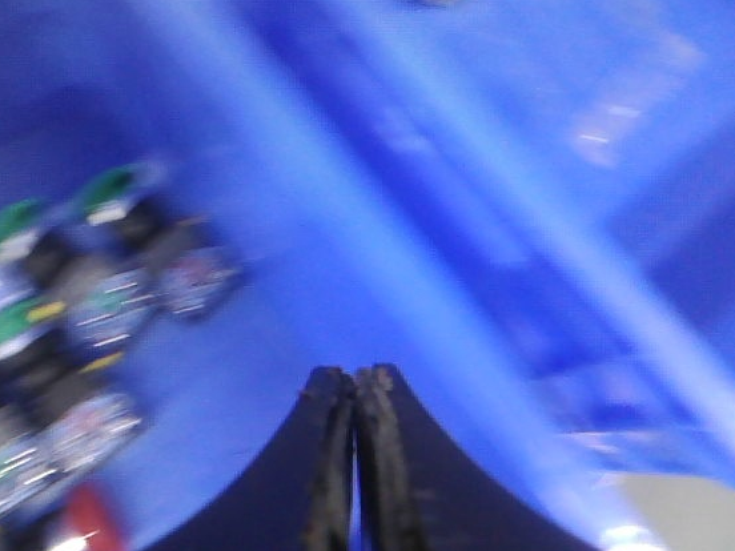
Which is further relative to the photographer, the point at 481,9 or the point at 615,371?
the point at 481,9

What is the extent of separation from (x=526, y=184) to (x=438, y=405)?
0.253ft

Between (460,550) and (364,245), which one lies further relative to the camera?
(364,245)

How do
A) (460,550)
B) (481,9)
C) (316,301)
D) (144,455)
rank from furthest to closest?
(481,9), (144,455), (316,301), (460,550)

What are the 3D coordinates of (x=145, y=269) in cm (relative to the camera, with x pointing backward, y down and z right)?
(-28.0, -0.3, -9.5)

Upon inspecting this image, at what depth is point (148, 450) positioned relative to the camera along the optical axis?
0.941 ft

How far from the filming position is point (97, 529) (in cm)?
25.8

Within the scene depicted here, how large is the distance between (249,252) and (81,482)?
113 mm

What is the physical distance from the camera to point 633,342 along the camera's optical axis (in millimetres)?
209

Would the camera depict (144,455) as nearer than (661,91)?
Yes

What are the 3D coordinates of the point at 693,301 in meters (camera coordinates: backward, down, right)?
(-0.410, 0.016, 0.199)

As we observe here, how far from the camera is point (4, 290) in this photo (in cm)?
26.9

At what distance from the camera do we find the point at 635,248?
0.415m

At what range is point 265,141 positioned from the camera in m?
0.196

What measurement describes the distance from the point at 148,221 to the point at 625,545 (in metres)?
0.219

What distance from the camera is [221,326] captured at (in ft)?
1.019

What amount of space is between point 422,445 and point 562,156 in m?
0.340

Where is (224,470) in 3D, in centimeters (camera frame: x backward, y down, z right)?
(-29.1, 8.6, -6.3)

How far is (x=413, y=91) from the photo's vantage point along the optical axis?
0.213 meters

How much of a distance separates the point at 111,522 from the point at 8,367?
7.4 cm

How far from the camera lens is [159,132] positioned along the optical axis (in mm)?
267

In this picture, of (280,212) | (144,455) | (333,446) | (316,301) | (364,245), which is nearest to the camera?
(333,446)

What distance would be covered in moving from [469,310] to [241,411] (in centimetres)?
14.8
